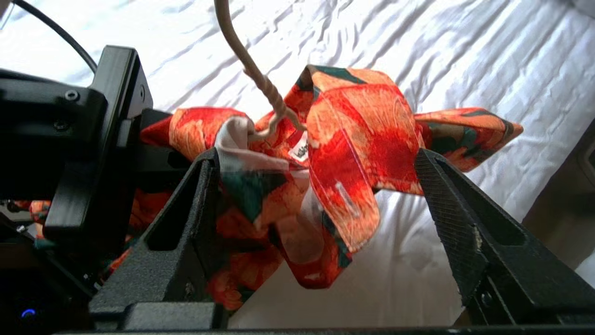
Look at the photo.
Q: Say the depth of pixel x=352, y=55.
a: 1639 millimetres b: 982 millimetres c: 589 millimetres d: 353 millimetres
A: c
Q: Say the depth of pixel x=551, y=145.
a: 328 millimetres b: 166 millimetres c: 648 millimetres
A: c
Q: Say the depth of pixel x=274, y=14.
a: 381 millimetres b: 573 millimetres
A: b
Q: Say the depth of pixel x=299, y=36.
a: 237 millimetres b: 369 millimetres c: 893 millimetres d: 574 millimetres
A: d
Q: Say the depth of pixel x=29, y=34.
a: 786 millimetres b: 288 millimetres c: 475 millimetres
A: c
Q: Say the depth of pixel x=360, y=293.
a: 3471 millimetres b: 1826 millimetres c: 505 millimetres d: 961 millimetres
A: c
